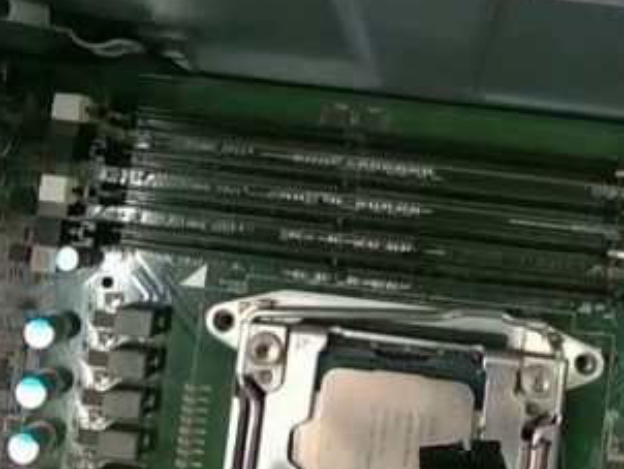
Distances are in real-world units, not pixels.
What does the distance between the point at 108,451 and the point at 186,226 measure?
59mm

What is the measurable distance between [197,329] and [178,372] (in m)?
0.012

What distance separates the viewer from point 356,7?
135mm

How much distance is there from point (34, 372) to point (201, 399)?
43 mm

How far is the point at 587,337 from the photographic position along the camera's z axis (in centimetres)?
20.8

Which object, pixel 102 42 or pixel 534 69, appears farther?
pixel 102 42

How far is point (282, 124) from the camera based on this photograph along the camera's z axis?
0.709 ft

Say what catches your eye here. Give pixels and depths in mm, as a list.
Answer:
- cpu (360, 432): 209 mm

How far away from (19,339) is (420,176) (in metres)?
0.113

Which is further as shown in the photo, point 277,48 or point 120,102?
point 120,102

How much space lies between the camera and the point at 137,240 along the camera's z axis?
0.724 feet

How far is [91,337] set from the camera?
0.740 feet

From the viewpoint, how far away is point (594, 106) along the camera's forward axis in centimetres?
19.0

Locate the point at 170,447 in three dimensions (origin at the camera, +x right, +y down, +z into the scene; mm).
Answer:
(-36, 54, 223)

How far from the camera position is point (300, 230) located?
216 millimetres

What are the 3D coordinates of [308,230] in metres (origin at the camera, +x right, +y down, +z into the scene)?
(0.000, -0.001, 0.215)

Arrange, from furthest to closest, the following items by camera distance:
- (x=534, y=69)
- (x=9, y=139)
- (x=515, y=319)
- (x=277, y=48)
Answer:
(x=9, y=139) > (x=515, y=319) > (x=277, y=48) > (x=534, y=69)

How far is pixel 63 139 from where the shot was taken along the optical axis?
0.688ft
